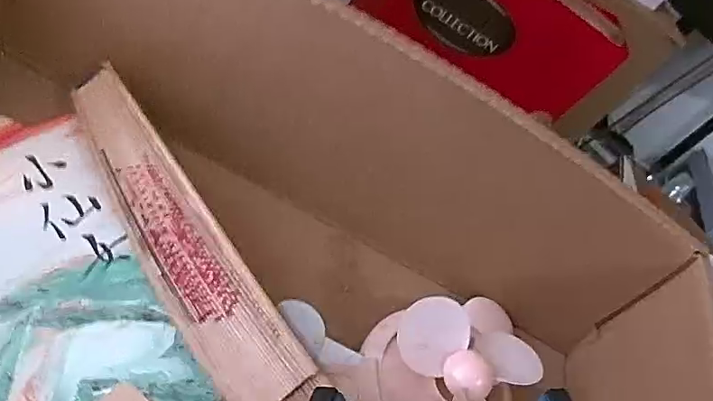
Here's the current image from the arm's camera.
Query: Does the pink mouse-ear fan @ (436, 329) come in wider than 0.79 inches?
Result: yes
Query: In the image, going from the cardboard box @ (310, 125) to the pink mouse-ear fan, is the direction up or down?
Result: down
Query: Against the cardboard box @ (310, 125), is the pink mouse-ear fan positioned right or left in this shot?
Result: right
